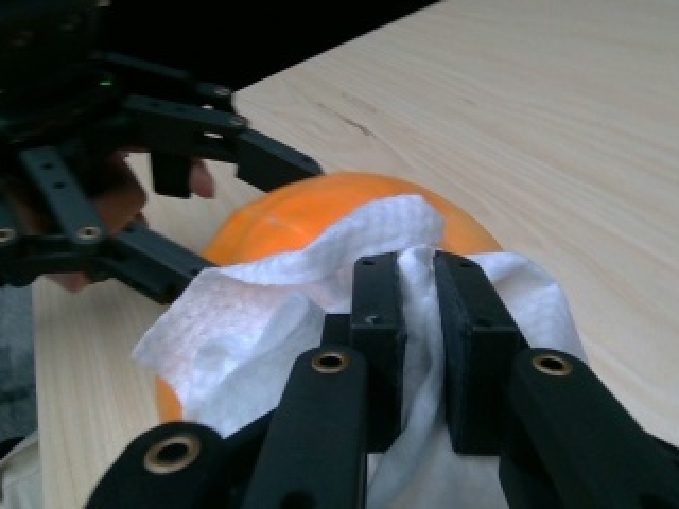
Seen from the camera, of the surface at (47, 126) and the surface at (433, 344) the further one is the surface at (47, 126).
The distance separating the surface at (480, 387) and the surface at (187, 90) is roughly 192 millimeters.
Out of the surface at (480, 387) and the surface at (624, 51), closest to the camera is the surface at (480, 387).
